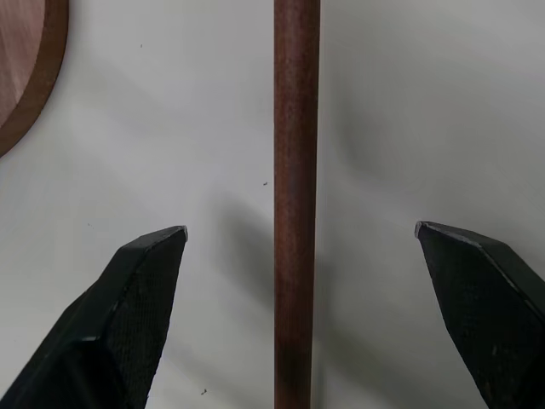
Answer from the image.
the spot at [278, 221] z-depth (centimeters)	8
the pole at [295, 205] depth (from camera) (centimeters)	8
